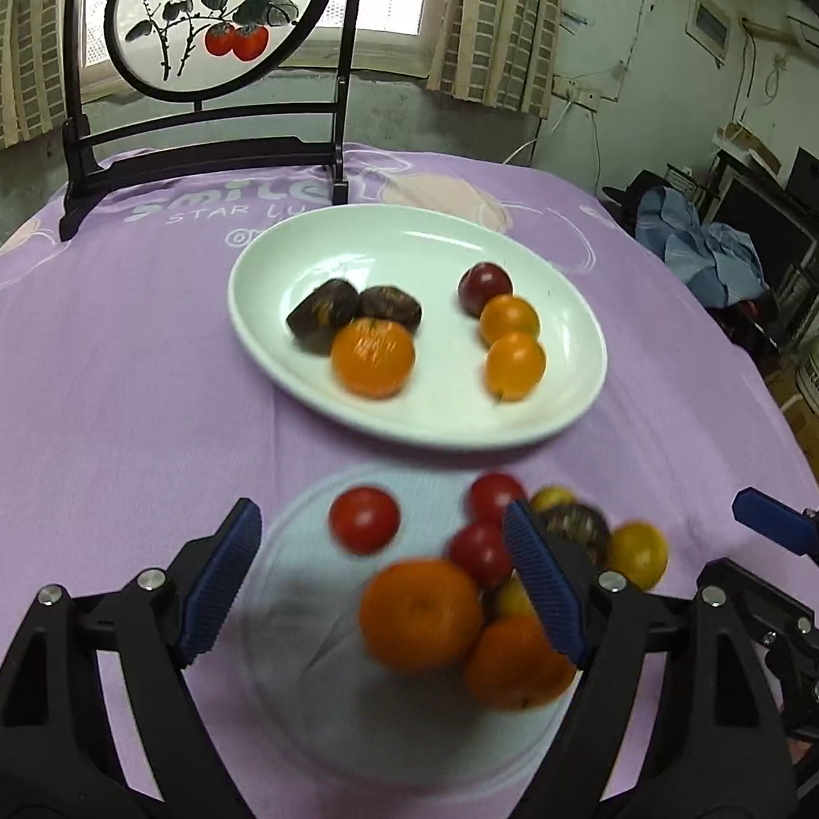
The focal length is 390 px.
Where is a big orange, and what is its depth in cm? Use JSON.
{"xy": [420, 615], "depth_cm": 11.5}
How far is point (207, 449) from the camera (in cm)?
18.0
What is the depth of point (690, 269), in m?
0.733
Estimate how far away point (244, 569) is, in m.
0.094
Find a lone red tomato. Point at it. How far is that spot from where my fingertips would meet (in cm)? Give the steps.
Where the fingertips would meet: pixel (379, 501), depth ≈ 13.1 cm
Lone red tomato: pixel (363, 520), depth ≈ 14.8 cm
Forward = object depth − fingertip depth = 14.8 − 13.1 = 1.7 cm
Right of the fingertips ≈ -0.6 cm
Down from the fingertips ≈ 1.3 cm
Straight-line distance = √(forward² + right² + down²) = √(1.7² + (-0.6)² + 1.3²) = 2.2 cm
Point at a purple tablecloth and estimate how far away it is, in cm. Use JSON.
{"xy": [66, 378], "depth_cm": 19.1}
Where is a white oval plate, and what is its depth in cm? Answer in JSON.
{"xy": [507, 435], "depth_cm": 16.7}
